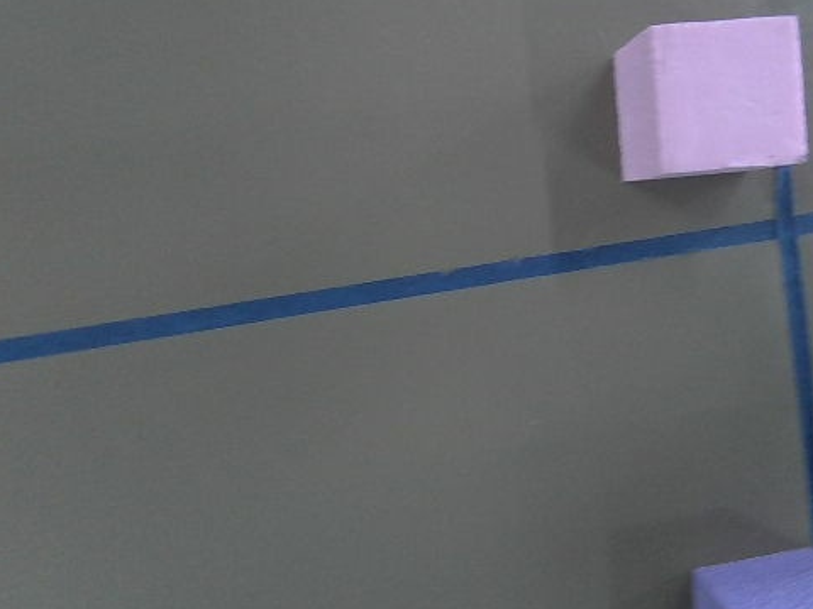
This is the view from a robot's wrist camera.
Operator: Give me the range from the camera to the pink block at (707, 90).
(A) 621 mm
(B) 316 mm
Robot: (B)
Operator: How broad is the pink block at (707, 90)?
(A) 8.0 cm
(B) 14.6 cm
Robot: (A)
